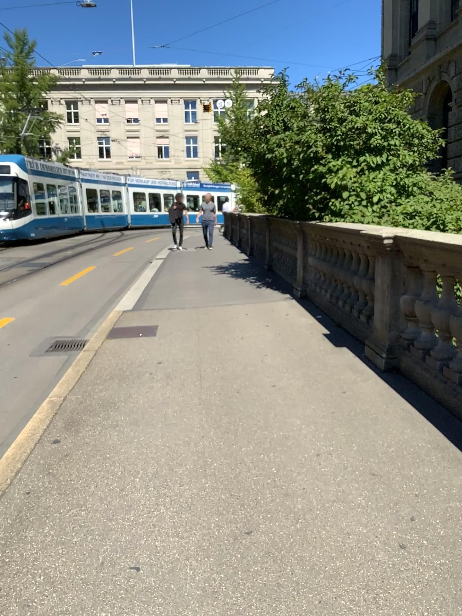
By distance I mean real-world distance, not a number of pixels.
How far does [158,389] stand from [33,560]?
6.02 feet

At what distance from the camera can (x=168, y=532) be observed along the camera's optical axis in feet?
7.11

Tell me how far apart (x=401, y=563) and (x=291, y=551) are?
1.35 ft

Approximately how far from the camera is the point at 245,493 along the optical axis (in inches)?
95.6

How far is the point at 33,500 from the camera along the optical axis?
8.00 ft

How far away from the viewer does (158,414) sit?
339cm

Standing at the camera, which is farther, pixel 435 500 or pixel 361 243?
pixel 361 243

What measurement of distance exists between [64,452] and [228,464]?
0.93 metres

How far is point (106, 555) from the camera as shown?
2.04 meters

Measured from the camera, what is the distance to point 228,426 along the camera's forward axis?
10.4ft

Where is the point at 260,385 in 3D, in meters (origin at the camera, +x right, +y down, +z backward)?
(0.21, 0.58, -3.80)

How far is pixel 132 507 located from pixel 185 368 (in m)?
1.95

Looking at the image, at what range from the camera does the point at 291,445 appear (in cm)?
287

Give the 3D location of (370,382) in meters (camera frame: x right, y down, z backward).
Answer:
(1.01, 0.56, -3.74)

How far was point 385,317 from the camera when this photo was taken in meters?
4.08

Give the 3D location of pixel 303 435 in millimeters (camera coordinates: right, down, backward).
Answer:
(411, 747, -2975)

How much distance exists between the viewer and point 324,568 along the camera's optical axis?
6.27 ft

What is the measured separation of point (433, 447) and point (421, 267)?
1315mm

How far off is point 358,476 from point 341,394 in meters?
1.05
